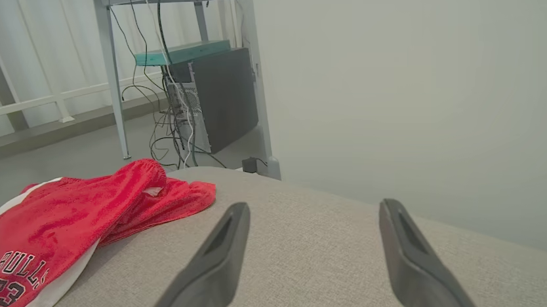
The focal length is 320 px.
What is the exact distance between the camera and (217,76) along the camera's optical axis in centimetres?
133.1

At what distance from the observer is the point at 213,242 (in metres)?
0.09

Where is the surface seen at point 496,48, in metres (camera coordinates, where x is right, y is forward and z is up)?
(0.364, 0.488, 0.172)

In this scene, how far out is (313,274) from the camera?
1.066 feet

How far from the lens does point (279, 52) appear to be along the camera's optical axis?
773mm

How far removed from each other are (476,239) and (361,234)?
0.443 ft

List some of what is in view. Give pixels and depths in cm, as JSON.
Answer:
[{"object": "garment", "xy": [48, 247], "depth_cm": 36.2}]

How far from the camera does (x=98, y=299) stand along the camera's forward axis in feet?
1.12

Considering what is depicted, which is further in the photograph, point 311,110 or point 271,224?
point 311,110

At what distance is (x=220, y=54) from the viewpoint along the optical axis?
1.32 meters

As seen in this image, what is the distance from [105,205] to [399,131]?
532mm

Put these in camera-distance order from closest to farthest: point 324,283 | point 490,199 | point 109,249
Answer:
1. point 324,283
2. point 109,249
3. point 490,199

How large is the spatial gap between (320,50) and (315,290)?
0.54 meters

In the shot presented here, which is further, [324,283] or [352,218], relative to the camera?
[352,218]

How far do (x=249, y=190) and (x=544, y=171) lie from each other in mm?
501

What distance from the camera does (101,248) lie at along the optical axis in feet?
1.38

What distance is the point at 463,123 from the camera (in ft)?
1.84

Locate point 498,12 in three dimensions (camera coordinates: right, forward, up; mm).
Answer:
(354, 469, 224)
